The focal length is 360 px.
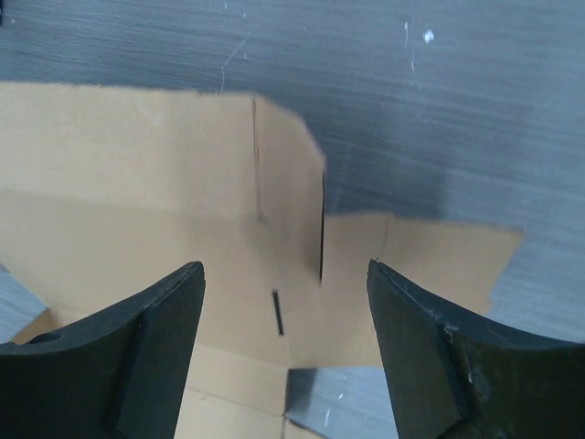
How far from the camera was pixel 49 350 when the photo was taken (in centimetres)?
5.8

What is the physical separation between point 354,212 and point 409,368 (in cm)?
20.9

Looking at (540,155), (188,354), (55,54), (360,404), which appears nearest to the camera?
(188,354)

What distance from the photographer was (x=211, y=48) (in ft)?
1.078

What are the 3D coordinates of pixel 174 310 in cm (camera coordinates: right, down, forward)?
(-3.5, 2.7, 11.2)

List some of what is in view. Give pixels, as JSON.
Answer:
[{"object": "cardboard", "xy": [120, 183]}]

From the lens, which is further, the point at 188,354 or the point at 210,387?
the point at 210,387

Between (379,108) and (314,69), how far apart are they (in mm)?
65

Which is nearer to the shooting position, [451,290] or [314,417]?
[451,290]

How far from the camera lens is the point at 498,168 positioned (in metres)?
0.268

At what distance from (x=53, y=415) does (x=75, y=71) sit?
0.413 meters

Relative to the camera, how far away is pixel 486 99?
0.267 meters

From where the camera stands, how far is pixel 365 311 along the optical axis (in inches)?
11.83

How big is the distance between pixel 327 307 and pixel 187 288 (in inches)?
7.78

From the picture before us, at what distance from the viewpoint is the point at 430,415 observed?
0.084 meters

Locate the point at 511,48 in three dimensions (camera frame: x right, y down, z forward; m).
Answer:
(0.164, -0.128, 0.260)

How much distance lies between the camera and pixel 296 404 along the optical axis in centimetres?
32.6

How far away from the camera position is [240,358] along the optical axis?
32.5cm
